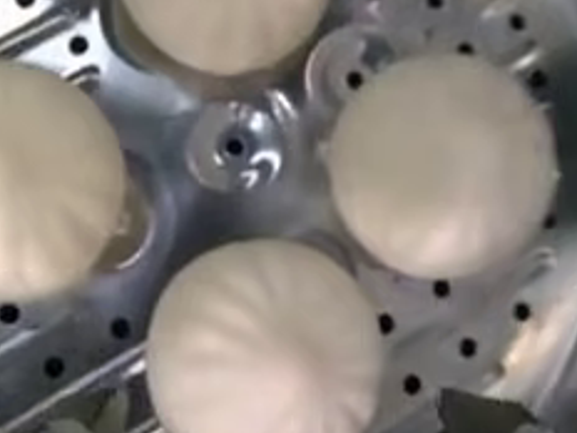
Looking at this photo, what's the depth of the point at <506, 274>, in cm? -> 29.4 cm
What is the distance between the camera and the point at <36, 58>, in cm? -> 27.8 cm
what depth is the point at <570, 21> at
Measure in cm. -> 30.4 cm
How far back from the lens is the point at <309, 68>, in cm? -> 29.2 cm
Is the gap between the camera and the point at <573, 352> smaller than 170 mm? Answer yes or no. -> No
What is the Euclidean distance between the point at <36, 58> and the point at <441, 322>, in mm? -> 169 mm
